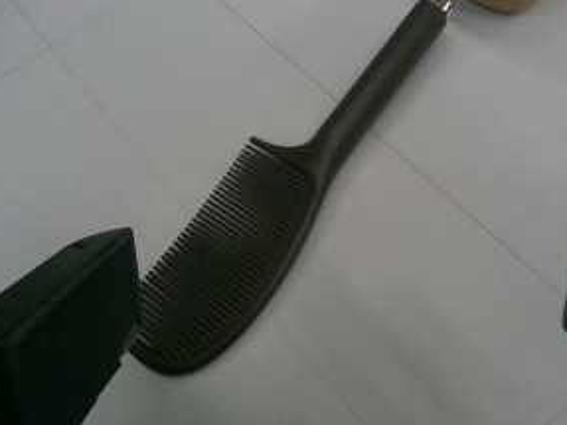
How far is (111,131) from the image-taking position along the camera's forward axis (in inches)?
8.95

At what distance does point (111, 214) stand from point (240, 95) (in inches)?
3.41

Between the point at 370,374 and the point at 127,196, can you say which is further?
the point at 127,196

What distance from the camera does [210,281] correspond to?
0.184 m

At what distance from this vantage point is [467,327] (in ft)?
0.542

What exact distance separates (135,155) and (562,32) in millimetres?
227

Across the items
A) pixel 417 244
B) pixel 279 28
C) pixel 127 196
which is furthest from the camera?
pixel 279 28

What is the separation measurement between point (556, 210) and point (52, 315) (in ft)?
0.624

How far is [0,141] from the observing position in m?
0.235

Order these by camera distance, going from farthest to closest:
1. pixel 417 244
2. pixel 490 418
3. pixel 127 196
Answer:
pixel 127 196
pixel 417 244
pixel 490 418

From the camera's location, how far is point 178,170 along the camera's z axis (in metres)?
0.213

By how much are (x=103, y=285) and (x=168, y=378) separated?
11.2 centimetres

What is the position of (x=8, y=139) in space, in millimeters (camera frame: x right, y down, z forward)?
(-144, -38, 235)

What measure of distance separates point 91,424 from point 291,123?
0.513 feet

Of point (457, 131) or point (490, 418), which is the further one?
point (457, 131)

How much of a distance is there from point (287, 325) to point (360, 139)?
0.291 feet

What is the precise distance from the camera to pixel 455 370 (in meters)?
0.160

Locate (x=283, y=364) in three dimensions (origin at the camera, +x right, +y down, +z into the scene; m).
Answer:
(0.000, 0.061, 0.170)

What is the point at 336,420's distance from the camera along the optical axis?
0.524ft

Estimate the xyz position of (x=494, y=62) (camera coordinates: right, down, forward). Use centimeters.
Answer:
(10.7, -7.6, 21.2)

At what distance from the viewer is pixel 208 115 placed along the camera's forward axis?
0.732ft

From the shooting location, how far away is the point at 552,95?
20.0 centimetres

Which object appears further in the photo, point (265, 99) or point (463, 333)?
point (265, 99)
